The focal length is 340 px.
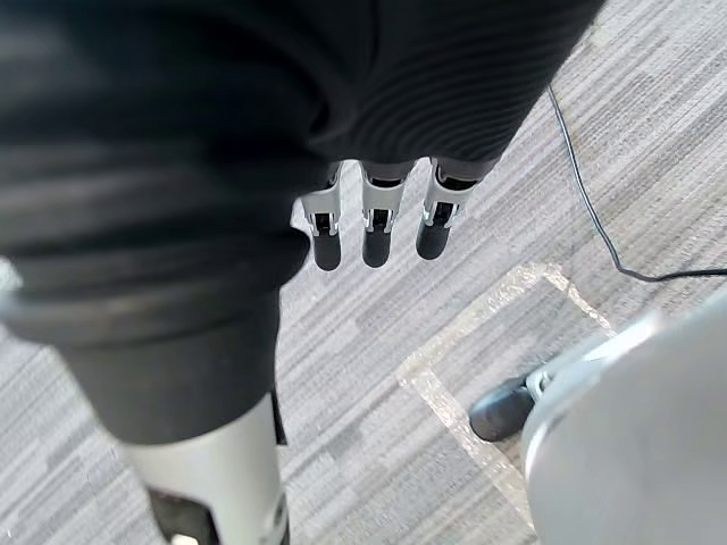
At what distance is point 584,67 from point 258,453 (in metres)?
0.814

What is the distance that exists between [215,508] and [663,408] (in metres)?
0.212

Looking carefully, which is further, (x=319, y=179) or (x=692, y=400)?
(x=692, y=400)

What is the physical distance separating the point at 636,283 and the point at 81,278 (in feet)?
2.169

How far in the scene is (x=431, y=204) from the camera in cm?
14.8

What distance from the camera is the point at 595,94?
23.41 inches

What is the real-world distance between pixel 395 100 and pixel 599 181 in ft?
2.145

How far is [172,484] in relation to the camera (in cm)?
6.1

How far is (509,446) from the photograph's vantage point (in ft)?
1.689

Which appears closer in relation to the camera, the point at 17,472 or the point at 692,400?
the point at 692,400

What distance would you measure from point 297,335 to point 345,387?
0.447ft

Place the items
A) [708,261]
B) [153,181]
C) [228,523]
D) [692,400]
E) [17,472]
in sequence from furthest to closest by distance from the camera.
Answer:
[17,472] > [708,261] > [692,400] > [228,523] > [153,181]

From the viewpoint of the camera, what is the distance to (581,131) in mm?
589

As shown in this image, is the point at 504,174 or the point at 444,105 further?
the point at 504,174

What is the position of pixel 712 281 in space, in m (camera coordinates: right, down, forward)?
(0.519, -0.007, 0.486)

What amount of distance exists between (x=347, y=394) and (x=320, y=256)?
0.466 metres

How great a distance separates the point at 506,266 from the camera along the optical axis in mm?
574

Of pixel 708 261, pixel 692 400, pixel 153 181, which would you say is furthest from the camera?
pixel 708 261

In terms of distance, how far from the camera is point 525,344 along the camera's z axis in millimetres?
539

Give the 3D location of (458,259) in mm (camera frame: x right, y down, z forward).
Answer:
(182, -46, 598)

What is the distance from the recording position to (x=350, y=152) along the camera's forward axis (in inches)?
2.92

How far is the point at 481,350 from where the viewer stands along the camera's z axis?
555mm

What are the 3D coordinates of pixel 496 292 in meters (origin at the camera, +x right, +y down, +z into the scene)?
(0.237, 0.011, 0.568)
